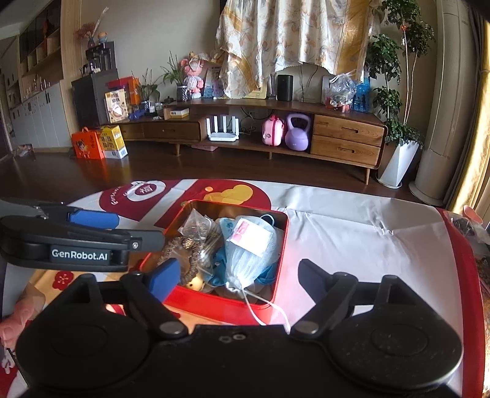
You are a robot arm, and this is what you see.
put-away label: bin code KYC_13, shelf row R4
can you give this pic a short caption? a red bin of packaged bits sits on a table in a living room.
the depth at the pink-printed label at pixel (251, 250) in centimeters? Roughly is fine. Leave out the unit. 28
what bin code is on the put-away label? the bin code is KYC_13.
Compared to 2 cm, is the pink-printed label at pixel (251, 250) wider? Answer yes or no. yes
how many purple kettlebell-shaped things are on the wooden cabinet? just one
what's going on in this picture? a black gripper is held over a table with a red and white covering and a red bin of plastic-wrapped items, with a long wooden cabinet and plants in the background.
